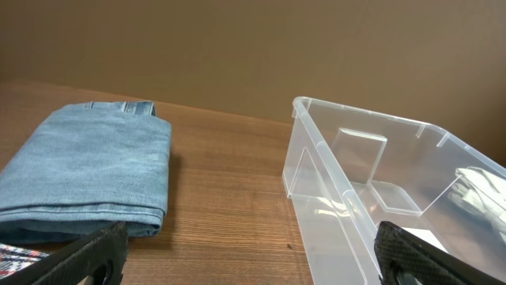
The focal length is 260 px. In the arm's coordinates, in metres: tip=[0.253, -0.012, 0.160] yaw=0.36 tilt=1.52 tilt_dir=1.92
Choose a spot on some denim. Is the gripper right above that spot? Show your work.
Denim: at (84, 174)
Spot straight below the gripper: below the picture
Gap right in the picture ≈ -0.159 m
Gap up in the picture ≈ 0.159 m
Picture right, in the arm's axes = (cos(yaw), sin(yaw)) = (cos(0.36), sin(0.36)) = (0.936, 0.352)
Picture up, in the arm's axes = (-sin(yaw), cos(yaw)) = (-0.352, 0.936)
Move = gap right × picture right + gap up × picture up = -0.159 × (0.936, 0.352) + 0.159 × (-0.352, 0.936) = (-0.205, 0.093) m
Goal = tip + move = (0.253, -0.012) + (-0.205, 0.093) = (0.048, 0.081) m
Distance to move = √((-0.205)² + 0.093²) = 0.225 m
Lined up (within 0.02 m)? 0.225 ≥ 0.02, so no
